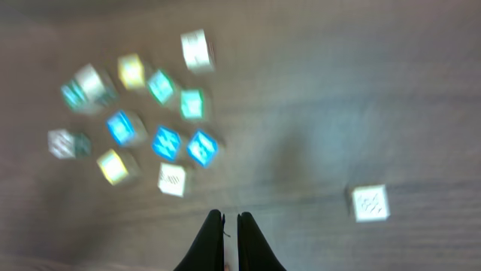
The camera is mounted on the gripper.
Operator: Measure the width of the plain pale cube at (370, 196) from the image.
(a) 5cm
(b) 3cm
(c) 2cm
(d) 1cm
Robot: b
Operator: Tell me how far into the scene the white cube at (196, 47) sits, measured from the camera.
(a) 47cm
(b) 116cm
(c) 73cm
(d) 30cm
Robot: d
Operator: Checking: how far is the plain pale cube at (370, 196) from the white cube at (196, 47)?
(a) 41cm
(b) 25cm
Robot: b
